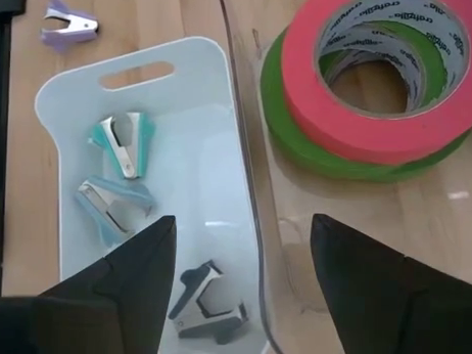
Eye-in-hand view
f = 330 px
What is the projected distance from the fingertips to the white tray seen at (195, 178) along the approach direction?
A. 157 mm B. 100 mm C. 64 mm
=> A
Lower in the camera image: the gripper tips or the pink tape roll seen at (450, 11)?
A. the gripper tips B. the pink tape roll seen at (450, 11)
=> A
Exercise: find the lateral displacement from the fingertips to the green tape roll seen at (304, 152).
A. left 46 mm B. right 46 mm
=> B
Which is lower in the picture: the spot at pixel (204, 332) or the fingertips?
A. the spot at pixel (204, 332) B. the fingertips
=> A
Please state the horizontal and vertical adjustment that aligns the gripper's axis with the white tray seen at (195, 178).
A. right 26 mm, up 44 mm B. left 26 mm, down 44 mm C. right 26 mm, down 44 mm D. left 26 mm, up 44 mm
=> B
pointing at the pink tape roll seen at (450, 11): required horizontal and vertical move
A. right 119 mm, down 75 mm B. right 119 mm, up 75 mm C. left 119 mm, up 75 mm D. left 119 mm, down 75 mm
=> B
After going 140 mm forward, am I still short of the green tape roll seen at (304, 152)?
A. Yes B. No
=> B
